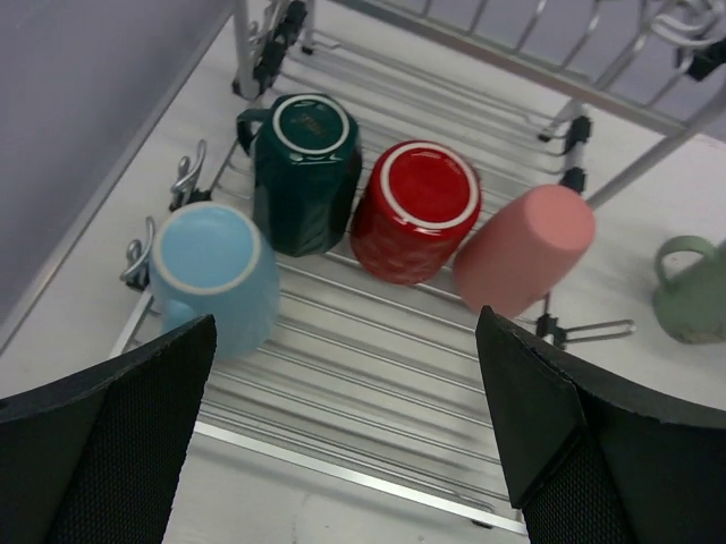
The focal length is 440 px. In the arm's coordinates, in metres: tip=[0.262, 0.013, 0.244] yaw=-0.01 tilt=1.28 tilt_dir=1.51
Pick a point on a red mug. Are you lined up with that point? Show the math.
Red mug: pixel (420, 204)
Going straight down, the gripper lands at: (310, 424)
Error right in the image ≈ 0.061 m
Error up in the image ≈ 0.129 m
Image right, in the arm's axes = (cos(yaw), sin(yaw)) = (cos(-0.01), sin(-0.01)) = (1.000, -0.010)
Image up, in the arm's axes = (-sin(yaw), cos(yaw)) = (0.010, 1.000)
Move = error right × image right + error up × image up = 0.061 × (1.000, -0.010) + 0.129 × (0.010, 1.000) = (0.062, 0.128) m
Target = tip + move = (0.262, 0.013) + (0.062, 0.128) = (0.324, 0.141) m
Length of the move = √(0.062² + 0.128²) = 0.142 m
Lined up (within 0.02 m)? 0.142 ≥ 0.02, so no
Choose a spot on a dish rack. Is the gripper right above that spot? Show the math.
Dish rack: pixel (361, 393)
Going straight down, the gripper lands at: (310, 424)
Error right in the image ≈ 0.042 m
Error up in the image ≈ 0.025 m
Image right, in the arm's axes = (cos(yaw), sin(yaw)) = (cos(-0.01), sin(-0.01)) = (1.000, -0.010)
Image up, in the arm's axes = (-sin(yaw), cos(yaw)) = (0.010, 1.000)
Move = error right × image right + error up × image up = 0.042 × (1.000, -0.010) + 0.025 × (0.010, 1.000) = (0.042, 0.025) m
Target = tip + move = (0.262, 0.013) + (0.042, 0.025) = (0.304, 0.038) m
Length of the move = √(0.042² + 0.025²) = 0.049 m
Lined up (within 0.02 m)? 0.049 ≥ 0.02, so no
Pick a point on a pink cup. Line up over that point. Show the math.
Pink cup: pixel (538, 237)
Going straight down, the gripper lands at: (310, 424)
Error right in the image ≈ 0.133 m
Error up in the image ≈ 0.099 m
Image right, in the arm's axes = (cos(yaw), sin(yaw)) = (cos(-0.01), sin(-0.01)) = (1.000, -0.010)
Image up, in the arm's axes = (-sin(yaw), cos(yaw)) = (0.010, 1.000)
Move = error right × image right + error up × image up = 0.133 × (1.000, -0.010) + 0.099 × (0.010, 1.000) = (0.134, 0.098) m
Target = tip + move = (0.262, 0.013) + (0.134, 0.098) = (0.396, 0.111) m
Length of the move = √(0.134² + 0.098²) = 0.166 m
Already lined up (within 0.02 m)? 0.166 ≥ 0.02, so no
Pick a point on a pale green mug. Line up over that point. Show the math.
Pale green mug: pixel (689, 299)
Going straight down, the gripper lands at: (310, 424)
Error right in the image ≈ 0.342 m
Error up in the image ≈ 0.107 m
Image right, in the arm's axes = (cos(yaw), sin(yaw)) = (cos(-0.01), sin(-0.01)) = (1.000, -0.010)
Image up, in the arm's axes = (-sin(yaw), cos(yaw)) = (0.010, 1.000)
Move = error right × image right + error up × image up = 0.342 × (1.000, -0.010) + 0.107 × (0.010, 1.000) = (0.343, 0.104) m
Target = tip + move = (0.262, 0.013) + (0.343, 0.104) = (0.605, 0.117) m
Length of the move = √(0.343² + 0.104²) = 0.358 m
Already lined up (within 0.02 m)? 0.358 ≥ 0.02, so no
